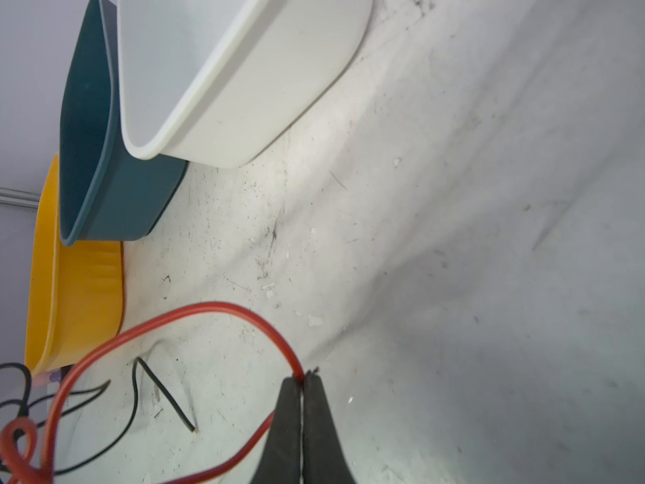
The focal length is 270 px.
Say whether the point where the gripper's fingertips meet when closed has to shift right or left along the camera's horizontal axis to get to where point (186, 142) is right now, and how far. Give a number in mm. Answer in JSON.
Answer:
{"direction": "left", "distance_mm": 62}

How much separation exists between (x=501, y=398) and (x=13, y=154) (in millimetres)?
897

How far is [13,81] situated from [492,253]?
0.754 metres

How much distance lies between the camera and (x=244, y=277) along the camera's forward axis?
0.579 ft

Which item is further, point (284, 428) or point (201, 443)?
point (201, 443)

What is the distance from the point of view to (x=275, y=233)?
0.163 meters

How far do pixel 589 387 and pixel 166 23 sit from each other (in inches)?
12.85

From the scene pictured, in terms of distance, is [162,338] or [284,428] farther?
[162,338]

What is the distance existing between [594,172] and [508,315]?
0.153 feet

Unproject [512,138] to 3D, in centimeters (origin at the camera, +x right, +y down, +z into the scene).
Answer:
(6.5, -3.4, 9.9)

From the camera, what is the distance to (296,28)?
0.361 feet

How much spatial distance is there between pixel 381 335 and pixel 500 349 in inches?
1.62

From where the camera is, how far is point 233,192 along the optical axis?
0.632 ft

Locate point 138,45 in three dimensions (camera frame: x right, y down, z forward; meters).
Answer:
(-0.137, -0.137, 0.187)

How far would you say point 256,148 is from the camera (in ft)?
0.551

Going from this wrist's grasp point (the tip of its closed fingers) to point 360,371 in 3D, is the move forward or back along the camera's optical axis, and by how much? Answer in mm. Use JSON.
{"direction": "forward", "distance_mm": 29}

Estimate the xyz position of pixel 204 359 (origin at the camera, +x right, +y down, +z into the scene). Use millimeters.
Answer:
(-87, 80, 194)

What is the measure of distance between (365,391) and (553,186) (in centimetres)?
9.9

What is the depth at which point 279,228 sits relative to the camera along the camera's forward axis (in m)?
0.162

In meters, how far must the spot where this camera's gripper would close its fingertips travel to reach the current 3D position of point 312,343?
0.045

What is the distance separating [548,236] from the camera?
9.2 cm

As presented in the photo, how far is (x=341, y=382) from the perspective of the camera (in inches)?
5.08

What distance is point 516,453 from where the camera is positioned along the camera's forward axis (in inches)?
3.63

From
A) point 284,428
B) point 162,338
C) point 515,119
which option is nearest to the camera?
point 284,428

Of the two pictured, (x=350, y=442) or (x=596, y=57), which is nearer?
(x=596, y=57)

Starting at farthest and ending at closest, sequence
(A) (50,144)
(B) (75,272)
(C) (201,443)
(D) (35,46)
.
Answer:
(A) (50,144) > (D) (35,46) > (B) (75,272) > (C) (201,443)

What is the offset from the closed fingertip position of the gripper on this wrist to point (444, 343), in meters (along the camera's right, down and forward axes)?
(0.054, -0.013, 0.011)
